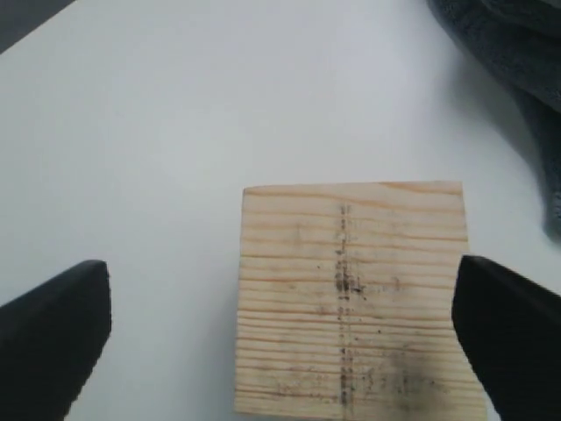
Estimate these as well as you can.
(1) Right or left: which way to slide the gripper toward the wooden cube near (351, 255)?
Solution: right
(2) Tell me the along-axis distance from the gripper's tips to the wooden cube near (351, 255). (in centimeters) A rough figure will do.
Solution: 3
